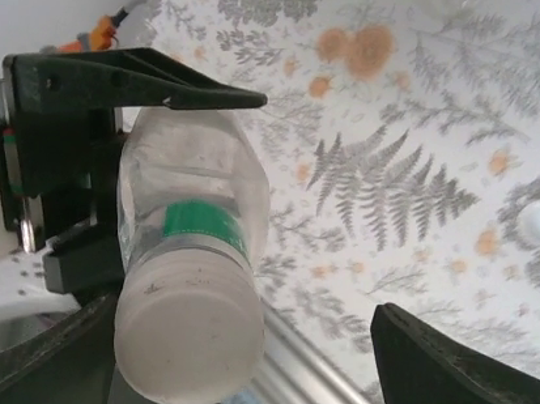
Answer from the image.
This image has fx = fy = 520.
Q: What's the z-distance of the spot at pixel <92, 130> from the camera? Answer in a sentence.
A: The distance between the lens and the spot at pixel <92, 130> is 27.2 cm.
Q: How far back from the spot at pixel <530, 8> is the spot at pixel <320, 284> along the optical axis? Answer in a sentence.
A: With the spot at pixel <530, 8> set to zero depth, the spot at pixel <320, 284> sits at 9.9 cm.
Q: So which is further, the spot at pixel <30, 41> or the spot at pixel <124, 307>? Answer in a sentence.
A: Depth comparison of the spot at pixel <30, 41> and the spot at pixel <124, 307>: the farther is the spot at pixel <30, 41>.
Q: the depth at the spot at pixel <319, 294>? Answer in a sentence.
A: In camera coordinates, the spot at pixel <319, 294> has a depth of 47.5 cm.
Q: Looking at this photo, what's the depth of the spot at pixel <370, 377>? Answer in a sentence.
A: The distance between the camera and the spot at pixel <370, 377> comes out to 43.3 cm.
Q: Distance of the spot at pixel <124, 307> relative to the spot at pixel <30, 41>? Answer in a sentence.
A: Taking depth into account, the spot at pixel <30, 41> and the spot at pixel <124, 307> are 67.1 cm apart.
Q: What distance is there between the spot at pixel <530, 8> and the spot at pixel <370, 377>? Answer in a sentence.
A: The spot at pixel <530, 8> and the spot at pixel <370, 377> are 30.6 cm apart.
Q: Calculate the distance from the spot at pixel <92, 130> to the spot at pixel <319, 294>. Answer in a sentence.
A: The real-world distance between the spot at pixel <92, 130> and the spot at pixel <319, 294> is approximately 27.6 cm.
